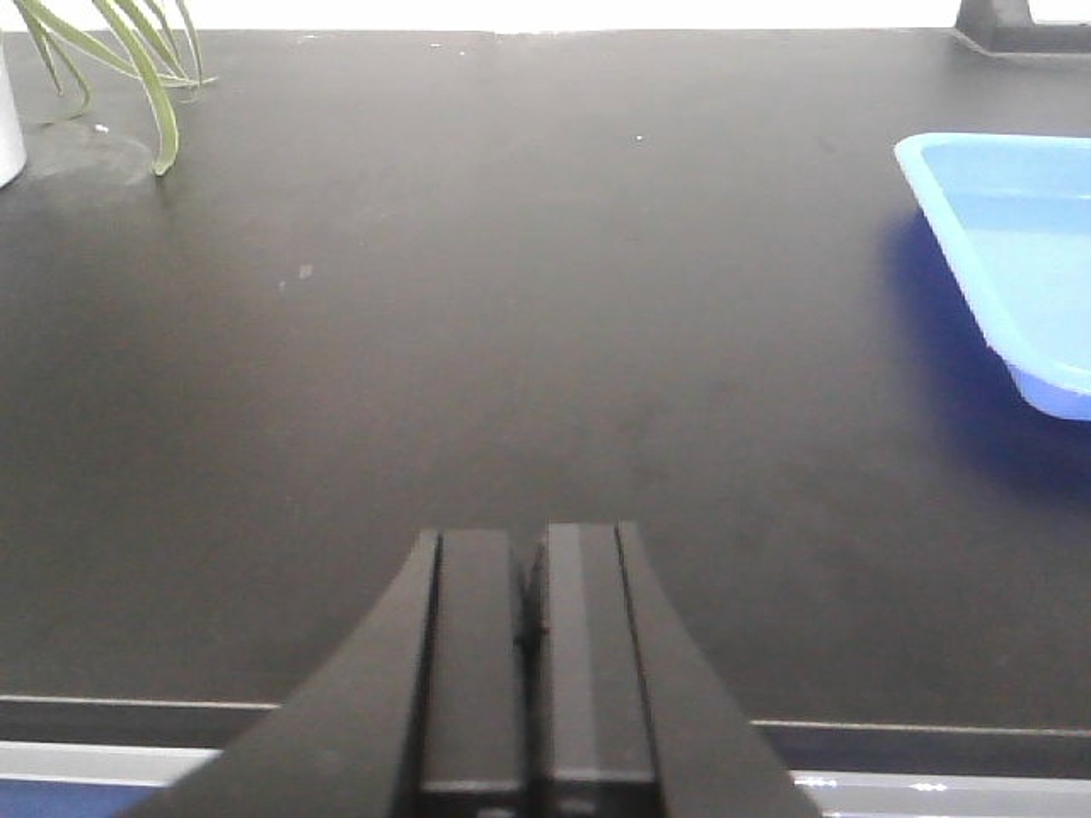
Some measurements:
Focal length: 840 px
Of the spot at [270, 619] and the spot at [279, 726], the spot at [270, 619] is lower.
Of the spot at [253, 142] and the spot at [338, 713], the spot at [338, 713] is higher.
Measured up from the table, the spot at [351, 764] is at 0.153m.
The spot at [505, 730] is 0.143m above the table.
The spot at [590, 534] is 0.136m above the table.
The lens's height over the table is 0.218m.
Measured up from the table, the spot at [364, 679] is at 0.146m.
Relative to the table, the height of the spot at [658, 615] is 0.140m.
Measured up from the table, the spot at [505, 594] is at 0.137m.
